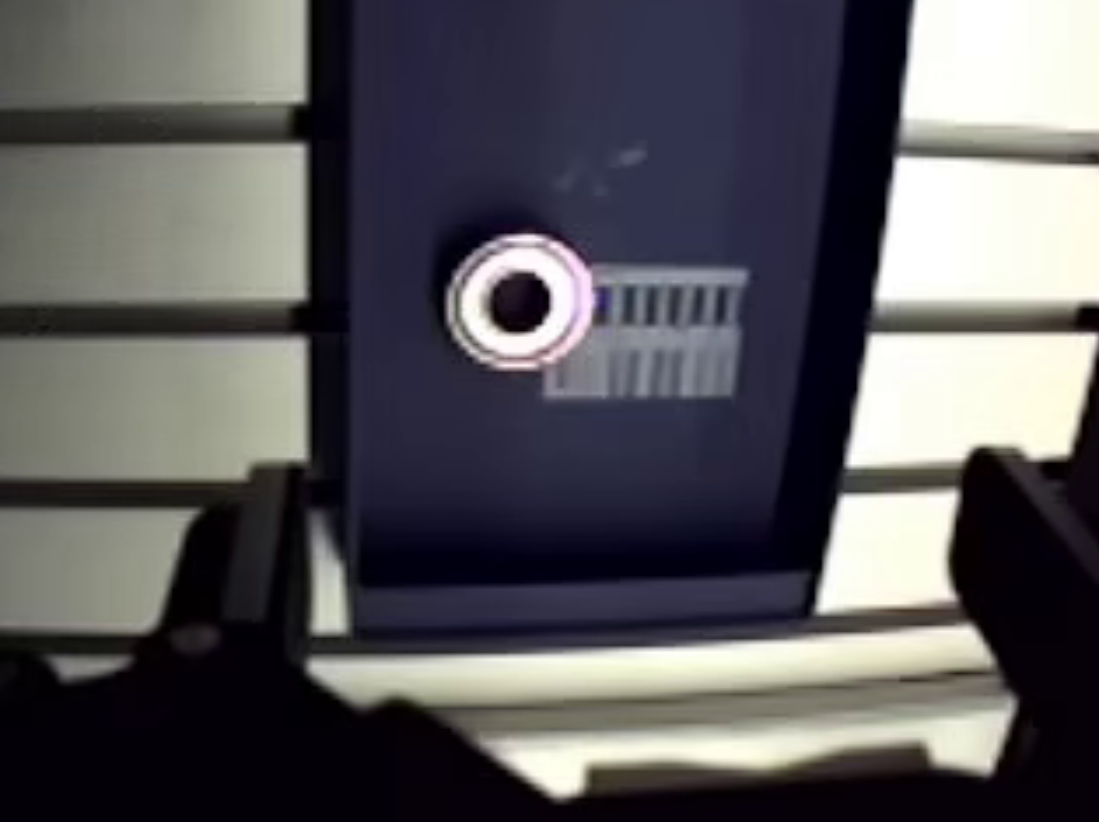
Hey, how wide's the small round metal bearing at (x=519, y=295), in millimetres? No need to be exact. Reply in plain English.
Roughly 35 mm.
